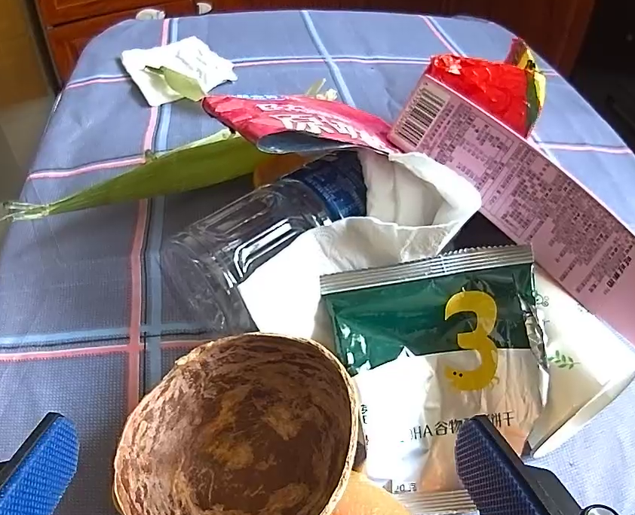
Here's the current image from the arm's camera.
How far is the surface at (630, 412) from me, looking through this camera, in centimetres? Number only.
22.9
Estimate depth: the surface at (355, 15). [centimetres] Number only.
55.5
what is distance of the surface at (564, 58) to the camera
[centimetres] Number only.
92.1
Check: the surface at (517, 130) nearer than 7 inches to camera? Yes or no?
no
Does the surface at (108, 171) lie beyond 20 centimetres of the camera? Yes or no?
yes
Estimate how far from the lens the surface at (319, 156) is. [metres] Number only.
0.253
